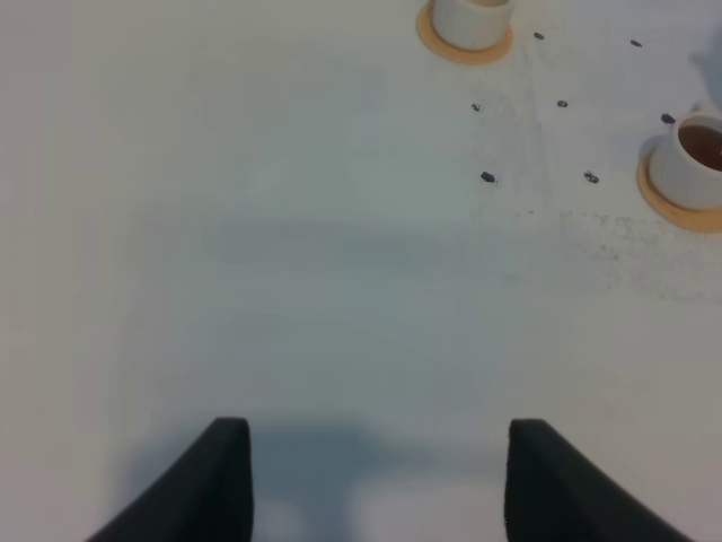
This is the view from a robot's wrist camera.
would 20 centimetres of forward travel leave the gripper short of the coaster at (432, 40)
Yes or no? Answer: Yes.
Align with the coaster at (432, 40): left or right? Tell me briefly. Answer: Right.
